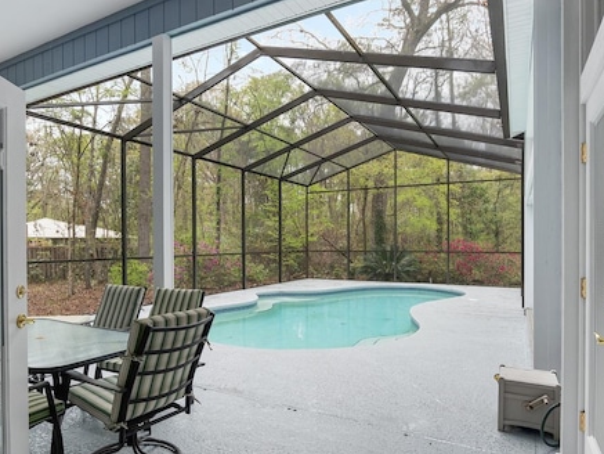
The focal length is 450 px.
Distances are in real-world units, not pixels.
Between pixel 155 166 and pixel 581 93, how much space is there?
3569 millimetres

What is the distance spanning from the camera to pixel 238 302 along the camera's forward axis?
8.96 meters

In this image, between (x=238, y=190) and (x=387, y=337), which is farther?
(x=238, y=190)

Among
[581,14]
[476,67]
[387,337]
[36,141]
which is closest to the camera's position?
[581,14]

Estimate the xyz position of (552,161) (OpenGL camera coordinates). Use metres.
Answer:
(1.76, 0.46, -3.30)

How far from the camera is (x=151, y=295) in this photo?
10256mm

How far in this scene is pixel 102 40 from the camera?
192 inches

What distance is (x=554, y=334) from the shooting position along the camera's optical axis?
11.2ft

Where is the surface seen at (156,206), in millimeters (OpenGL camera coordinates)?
(-1450, 195, -4452)

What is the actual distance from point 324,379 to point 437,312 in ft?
14.3

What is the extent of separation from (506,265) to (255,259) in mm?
6892

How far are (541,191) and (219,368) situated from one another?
126 inches

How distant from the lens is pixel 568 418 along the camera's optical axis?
2.32m

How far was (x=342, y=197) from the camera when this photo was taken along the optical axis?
1406 cm

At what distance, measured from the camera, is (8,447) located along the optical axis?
1.91 m

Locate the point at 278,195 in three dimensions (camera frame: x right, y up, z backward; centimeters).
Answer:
(-71, 89, -1326)

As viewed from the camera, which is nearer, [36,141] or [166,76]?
[166,76]

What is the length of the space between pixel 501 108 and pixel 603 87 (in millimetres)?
5267

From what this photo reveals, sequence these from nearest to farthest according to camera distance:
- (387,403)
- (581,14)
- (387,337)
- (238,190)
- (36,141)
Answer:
(581,14) → (387,403) → (387,337) → (36,141) → (238,190)

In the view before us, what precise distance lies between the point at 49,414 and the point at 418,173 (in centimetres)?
1250

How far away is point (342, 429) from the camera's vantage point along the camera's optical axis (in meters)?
2.93

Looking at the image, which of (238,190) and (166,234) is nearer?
(166,234)

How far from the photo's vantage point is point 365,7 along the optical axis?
16.5 feet
